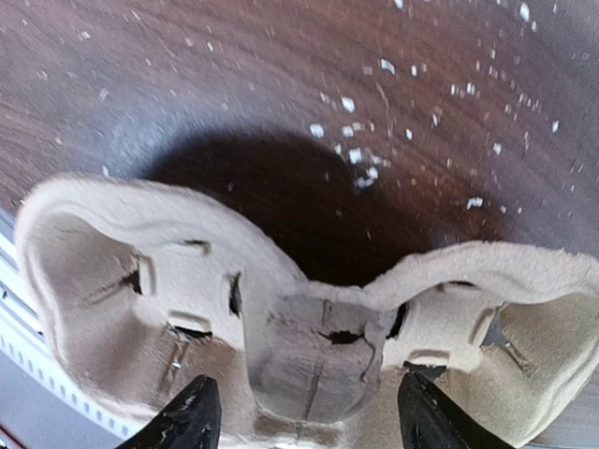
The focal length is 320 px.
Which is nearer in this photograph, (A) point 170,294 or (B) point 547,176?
(B) point 547,176

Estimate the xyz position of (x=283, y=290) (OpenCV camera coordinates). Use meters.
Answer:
(-0.005, 0.017, 0.076)

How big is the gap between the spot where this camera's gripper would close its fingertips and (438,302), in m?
0.06

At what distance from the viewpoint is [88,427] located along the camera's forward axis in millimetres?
178

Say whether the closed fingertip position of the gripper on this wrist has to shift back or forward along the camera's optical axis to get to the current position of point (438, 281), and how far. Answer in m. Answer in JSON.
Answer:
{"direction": "back", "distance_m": 0.021}

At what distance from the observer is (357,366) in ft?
0.26

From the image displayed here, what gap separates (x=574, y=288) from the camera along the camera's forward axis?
0.07 metres

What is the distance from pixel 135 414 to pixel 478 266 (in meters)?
0.13

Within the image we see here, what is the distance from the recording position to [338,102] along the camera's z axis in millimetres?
97

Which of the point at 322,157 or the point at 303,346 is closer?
the point at 303,346

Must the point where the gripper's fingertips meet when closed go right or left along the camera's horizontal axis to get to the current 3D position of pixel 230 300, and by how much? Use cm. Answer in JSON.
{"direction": "left", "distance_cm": 3.1}

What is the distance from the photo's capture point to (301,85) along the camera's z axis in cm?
9.6

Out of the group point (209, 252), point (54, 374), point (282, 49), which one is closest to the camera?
point (282, 49)

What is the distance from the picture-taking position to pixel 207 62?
0.10 metres

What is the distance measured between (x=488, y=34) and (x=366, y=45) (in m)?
0.04

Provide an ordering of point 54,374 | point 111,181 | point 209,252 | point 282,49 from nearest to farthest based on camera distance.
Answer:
point 111,181 < point 282,49 < point 209,252 < point 54,374

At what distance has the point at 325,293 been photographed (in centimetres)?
7.6

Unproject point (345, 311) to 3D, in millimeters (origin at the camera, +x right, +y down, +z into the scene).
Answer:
(10, 22, 77)

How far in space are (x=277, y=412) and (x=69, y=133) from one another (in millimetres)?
134

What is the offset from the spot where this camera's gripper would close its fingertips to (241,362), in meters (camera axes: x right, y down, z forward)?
(-0.028, 0.005, 0.032)

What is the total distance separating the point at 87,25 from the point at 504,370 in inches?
8.92

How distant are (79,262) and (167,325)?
5.0 centimetres

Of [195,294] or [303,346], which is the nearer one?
[303,346]

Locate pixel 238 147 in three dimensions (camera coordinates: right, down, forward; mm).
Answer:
(-22, -25, 104)

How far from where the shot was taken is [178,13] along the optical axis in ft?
0.29

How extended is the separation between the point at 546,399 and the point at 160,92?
0.18 m

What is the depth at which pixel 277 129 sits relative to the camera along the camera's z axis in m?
0.10
